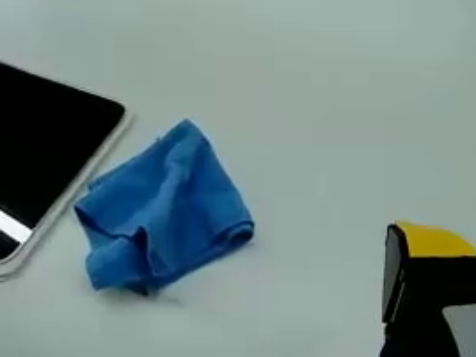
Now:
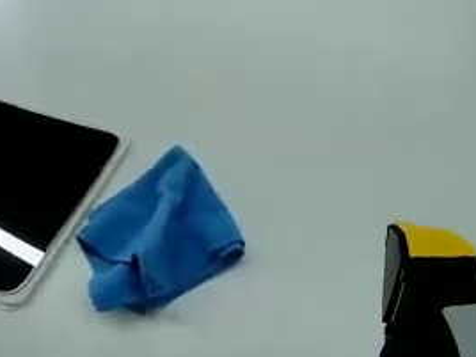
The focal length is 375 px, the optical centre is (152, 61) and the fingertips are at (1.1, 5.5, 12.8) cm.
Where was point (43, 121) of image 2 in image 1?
[46, 85]
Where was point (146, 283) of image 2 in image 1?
[152, 261]
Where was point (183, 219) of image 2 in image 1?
[189, 196]
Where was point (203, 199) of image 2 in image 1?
[211, 177]
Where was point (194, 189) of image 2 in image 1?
[203, 165]
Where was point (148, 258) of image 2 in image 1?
[155, 234]
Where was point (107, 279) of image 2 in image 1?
[106, 254]
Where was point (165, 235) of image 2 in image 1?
[172, 210]
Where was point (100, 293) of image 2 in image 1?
[98, 270]
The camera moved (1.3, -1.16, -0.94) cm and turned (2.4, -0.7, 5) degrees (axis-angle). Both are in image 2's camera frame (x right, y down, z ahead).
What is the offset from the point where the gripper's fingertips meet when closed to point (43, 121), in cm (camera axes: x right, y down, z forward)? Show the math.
Same point in image 1: (46, 85)
Lens distortion: too large to triangulate
Depth by eye ≈ 32.9 cm
Right of the camera ≈ -9.9 cm
Down from the camera ≈ 5.5 cm
Offset = (right, down, depth) - fingertips = (-9.9, 5.5, 32.9) - (1.1, 5.5, 12.8) = (-11.0, 0.0, 20.1) cm
Is that point where the fingertips would close? no
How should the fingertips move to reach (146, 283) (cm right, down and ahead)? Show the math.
Same point in image 1: (152, 261)
Lens distortion: noticeable, but triangulation still works here
With the camera's turn undone = (152, 261) rotated by (-2.4, 0.7, -5) degrees = (175, 281)
Disparity in x = 175 - 146 = 29 px
Pixels from centre = 175 - 152 = 23 px
Depth = (focal length × move right - pixels from centre × move ahead) / disparity = (375 × 1.3 - 23 × (-0.94)) / 29 = (487.5 - (-21.62)) / 29 = 509.12 / 29 = 17.6 cm
Right of the camera ≈ -0.3 cm
Down from the camera ≈ 11.9 cm
Offset = (right, down, depth) - fingertips = (-0.3, 11.9, 17.6) - (1.1, 5.5, 12.8) = (-1.4, 6.4, 4.8) cm
Is that point where the fingertips would close? no
